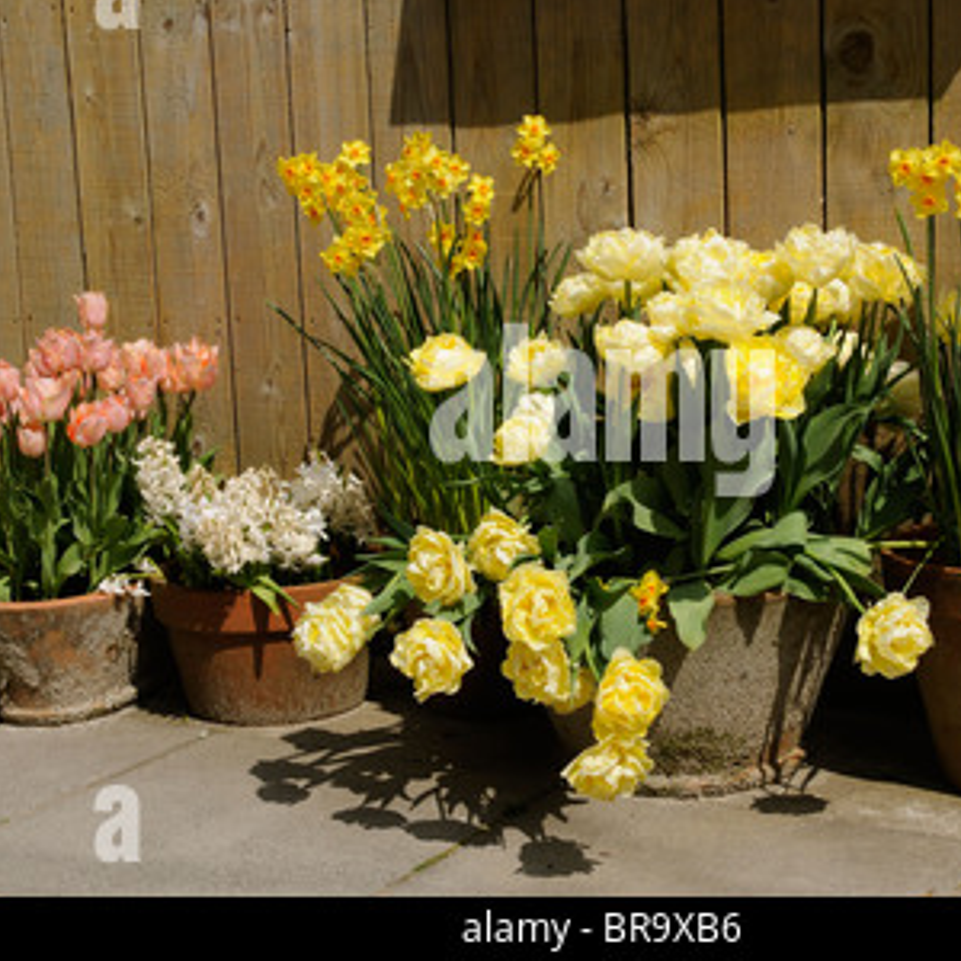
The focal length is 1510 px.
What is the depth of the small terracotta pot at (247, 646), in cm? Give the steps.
Edges: (172, 655), (369, 654)
Real span ≈ 36.2 cm
Span in the image = √((369 - 172)² + (655 - 654)²) = 197 px
Depth = focal length × real span / span in the image = 1510 × 36.2 / 197 = 277.5 cm
